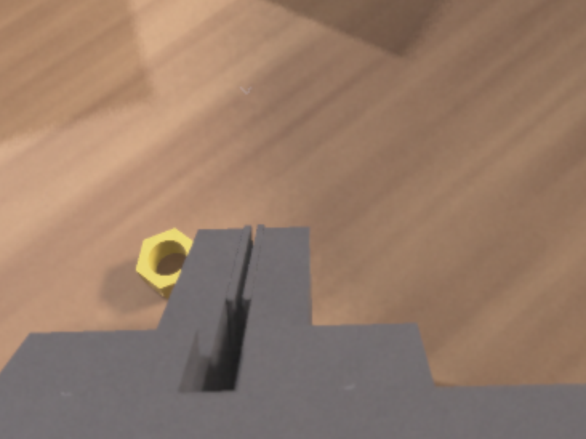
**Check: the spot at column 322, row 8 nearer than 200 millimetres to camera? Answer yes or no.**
Yes.

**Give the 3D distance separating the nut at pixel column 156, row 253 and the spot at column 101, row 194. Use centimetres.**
1.9 centimetres.

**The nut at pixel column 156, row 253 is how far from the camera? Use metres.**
0.128 metres.

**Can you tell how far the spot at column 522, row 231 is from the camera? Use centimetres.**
12.7 centimetres.

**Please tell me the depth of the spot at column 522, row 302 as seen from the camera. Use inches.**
4.8 inches.

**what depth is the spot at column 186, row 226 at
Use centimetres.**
13.3 centimetres.

